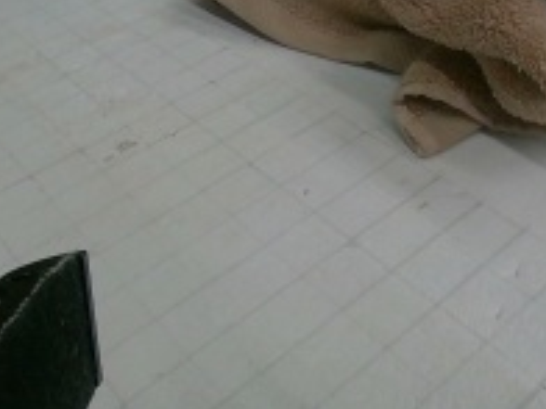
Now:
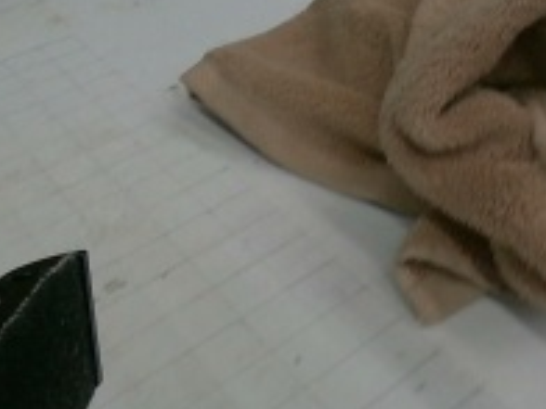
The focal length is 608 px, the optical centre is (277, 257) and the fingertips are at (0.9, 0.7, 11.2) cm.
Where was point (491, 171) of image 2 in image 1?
out of view
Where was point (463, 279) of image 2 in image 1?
[459, 113]
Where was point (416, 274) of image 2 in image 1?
[413, 111]
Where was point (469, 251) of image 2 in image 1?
[463, 86]
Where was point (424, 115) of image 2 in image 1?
out of view
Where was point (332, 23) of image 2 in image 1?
out of view
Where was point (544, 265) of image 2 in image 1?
[533, 65]
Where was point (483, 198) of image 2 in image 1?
[473, 16]
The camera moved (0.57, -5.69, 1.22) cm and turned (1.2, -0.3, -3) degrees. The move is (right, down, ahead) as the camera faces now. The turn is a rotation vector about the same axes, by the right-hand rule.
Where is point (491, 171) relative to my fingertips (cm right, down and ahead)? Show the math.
Same point in image 1: out of view, so can't triangulate
Depth by eye ≈ 20.5 cm
Right of the camera = (x - centre x) · depth / focal length = (491 - 277) · 20.5 / 608 = 7.2 cm
Down from the camera = (y - centre y) · depth / focal length = (171 - 257) · 20.5 / 608 = -2.9 cm
From the fingertips = (right, down, depth) - fingertips = (7.2, -2.9, 20.5) - (0.9, 0.7, 11.2) = (6.3, -3.6, 9.3) cm
Is that point where the fingertips would close? no
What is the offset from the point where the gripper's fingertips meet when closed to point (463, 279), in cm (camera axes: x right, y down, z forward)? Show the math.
Same point in image 1: (459, 113)
Lens distortion: small
Without the rotation = (459, 113) rotated by (-1.2, 0.3, 3) degrees = (469, 136)
Shift in y = 136 - 279 = -143 px
Pixels from centre = 136 - 257 = -121 px
Depth = (focal length · move down - pixels from centre · move ahead) / shift = (608 · (-5.69) - (-121) · 1.22) / (-143) = (-3459.52 - (-147.62)) / (-143) = -3311.9 / (-143) = 23.2 cm
Right of the camera = (x - centre x) · depth / focal length = (463 - 277) · 23.2 / 608 = 7.1 cm
Down from the camera = (y - centre y) · depth / focal length = (279 - 257) · 23.2 / 608 = 0.8 cm
From the fingertips = (right, down, depth) - fingertips = (7.1, 0.8, 23.2) - (0.9, 0.7, 11.2) = (6.2, 0.1, 12.0) cm
Is that point where the fingertips would close? no
